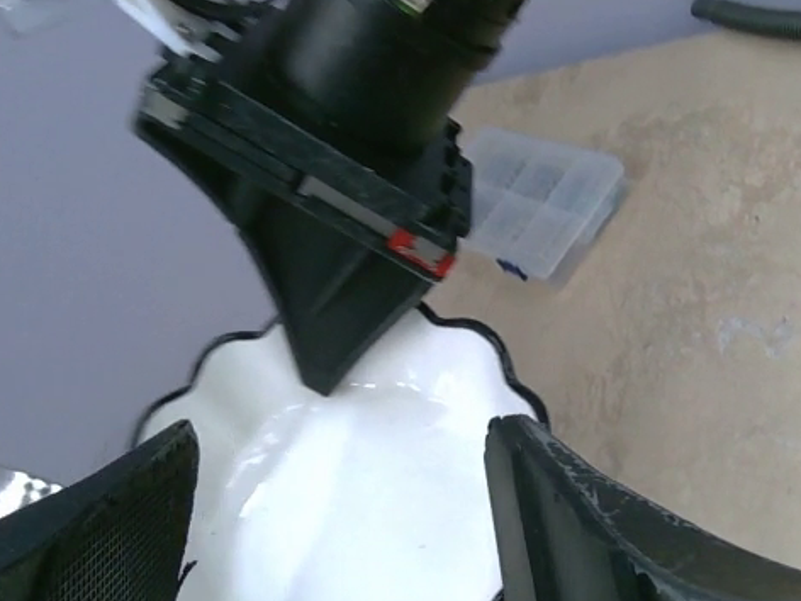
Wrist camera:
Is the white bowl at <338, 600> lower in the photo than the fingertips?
yes

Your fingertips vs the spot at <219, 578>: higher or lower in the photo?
higher

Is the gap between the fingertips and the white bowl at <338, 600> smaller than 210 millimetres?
yes

